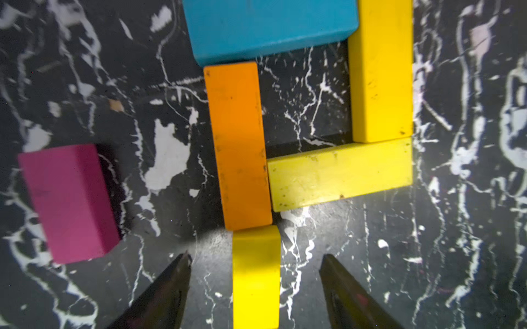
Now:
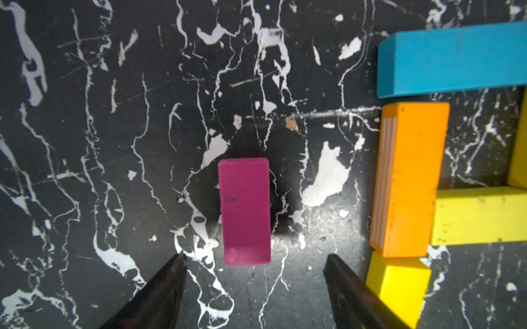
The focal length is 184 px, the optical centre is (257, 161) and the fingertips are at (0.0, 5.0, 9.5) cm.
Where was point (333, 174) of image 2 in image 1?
[173, 153]
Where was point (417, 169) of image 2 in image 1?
[238, 133]
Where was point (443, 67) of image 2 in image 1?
[237, 26]
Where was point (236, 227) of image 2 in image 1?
[55, 221]
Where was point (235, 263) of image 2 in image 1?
[66, 259]
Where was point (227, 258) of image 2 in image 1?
[55, 255]
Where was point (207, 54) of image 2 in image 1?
[2, 40]
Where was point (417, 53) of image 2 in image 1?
[206, 15]
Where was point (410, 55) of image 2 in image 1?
[200, 18]
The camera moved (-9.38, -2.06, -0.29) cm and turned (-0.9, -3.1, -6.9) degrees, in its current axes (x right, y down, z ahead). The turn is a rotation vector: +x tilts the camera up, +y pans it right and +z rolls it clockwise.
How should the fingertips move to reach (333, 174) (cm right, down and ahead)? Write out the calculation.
Match in image 1: (173, 153)
Lens distortion: small
Without the rotation = (173, 153) rotated by (0.9, 3.1, 6.9) degrees = (186, 141)
Parallax in x = 186 − 333 = -147 px
Pixels from centre = 186 − 257 = -71 px
Depth = (focal length × move right − pixels from centre × move ahead) ÷ parallax = (184 × (-9.38) − (-71) × (-0.29)) ÷ (-147) = (-1725.92 − 20.59) ÷ (-147) = -1746.51 ÷ (-147) = 11.9 cm
Right of the camera = (x − centre x) × depth ÷ focal length = (333 − 257) × 11.9 ÷ 184 = 4.9 cm
Down from the camera = (y − centre y) × depth ÷ focal length = (174 − 161) × 11.9 ÷ 184 = 0.8 cm
Offset = (right, down, depth) − fingertips = (4.9, 0.8, 11.9) − (0.0, 5.0, 9.5) = (4.9, -4.2, 2.4) cm
Between the fingers? no
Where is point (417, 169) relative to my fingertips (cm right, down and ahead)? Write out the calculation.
Match in image 1: (238, 133)
Lens distortion: small
Without the rotation = (238, 133) rotated by (0.9, 3.1, 6.9) degrees = (252, 129)
Parallax in x = 252 − 417 = -165 px
Pixels from centre = 252 − 257 = -5 px
Depth = (focal length × move right − pixels from centre × move ahead) ÷ parallax = (184 × (-9.38) − (-5) × (-0.29)) ÷ (-165) = (-1725.92 − 1.45) ÷ (-165) = -1727.37 ÷ (-165) = 10.5 cm
Right of the camera = (x − centre x) × depth ÷ focal length = (417 − 257) × 10.5 ÷ 184 = 9.1 cm
Down from the camera = (y − centre y) × depth ÷ focal length = (169 − 161) × 10.5 ÷ 184 = 0.5 cm
Offset = (right, down, depth) − fingertips = (9.1, 0.5, 10.5) − (0.0, 5.0, 9.5) = (9.1, -4.5, 1.0) cm
Between the fingers? no
